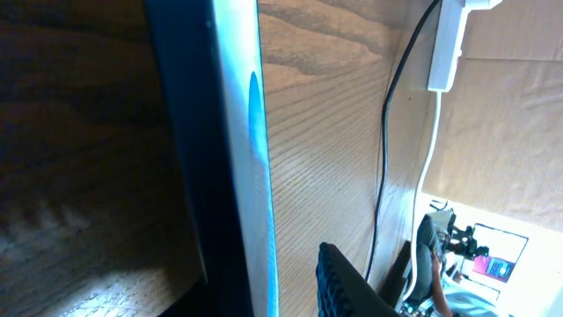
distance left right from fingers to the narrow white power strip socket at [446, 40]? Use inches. 8.1 right
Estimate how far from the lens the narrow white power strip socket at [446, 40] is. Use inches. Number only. 14.1
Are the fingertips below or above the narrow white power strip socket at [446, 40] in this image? below
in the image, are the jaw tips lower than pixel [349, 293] no
